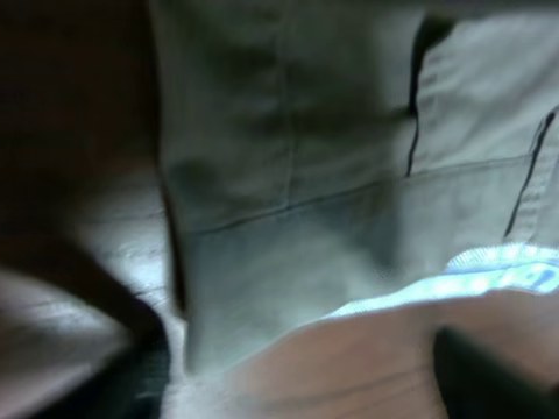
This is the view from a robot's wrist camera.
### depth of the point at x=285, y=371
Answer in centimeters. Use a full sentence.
In this image, the depth of the point at x=285, y=371 is roughly 12.6 centimeters.

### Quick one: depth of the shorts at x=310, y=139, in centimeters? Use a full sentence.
In camera coordinates, the shorts at x=310, y=139 has a depth of 8.6 centimeters.

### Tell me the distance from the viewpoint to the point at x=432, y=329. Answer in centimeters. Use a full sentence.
The depth of the point at x=432, y=329 is 15.9 centimeters.

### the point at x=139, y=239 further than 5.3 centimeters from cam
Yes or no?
yes

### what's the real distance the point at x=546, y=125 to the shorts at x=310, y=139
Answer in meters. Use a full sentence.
Taking depth into account, the point at x=546, y=125 and the shorts at x=310, y=139 are 0.092 meters apart.

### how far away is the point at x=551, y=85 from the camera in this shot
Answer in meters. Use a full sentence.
The point at x=551, y=85 sits 0.114 meters from the camera.

